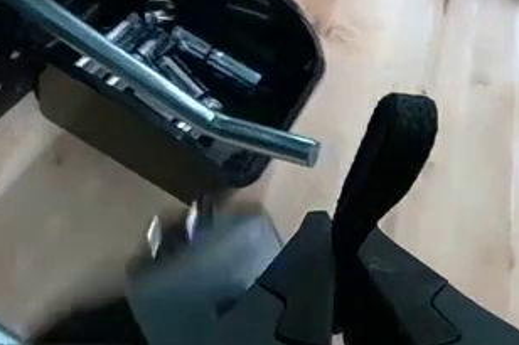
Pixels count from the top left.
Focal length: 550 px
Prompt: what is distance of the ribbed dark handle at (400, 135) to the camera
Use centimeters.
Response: 7.9 cm

